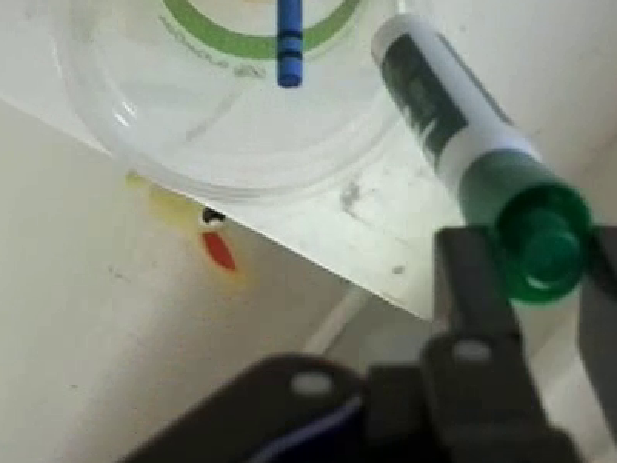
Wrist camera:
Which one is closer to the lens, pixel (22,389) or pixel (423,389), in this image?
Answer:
Pixel (423,389).
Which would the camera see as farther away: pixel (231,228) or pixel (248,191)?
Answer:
Pixel (231,228).
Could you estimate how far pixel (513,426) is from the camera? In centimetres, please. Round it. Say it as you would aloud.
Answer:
Eleven centimetres.
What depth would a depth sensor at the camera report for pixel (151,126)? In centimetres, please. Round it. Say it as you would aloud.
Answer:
Forty-three centimetres.
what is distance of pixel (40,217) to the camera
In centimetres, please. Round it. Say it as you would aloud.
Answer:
Seventy centimetres.
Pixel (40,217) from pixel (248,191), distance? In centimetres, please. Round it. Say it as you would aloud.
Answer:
Thirty centimetres.
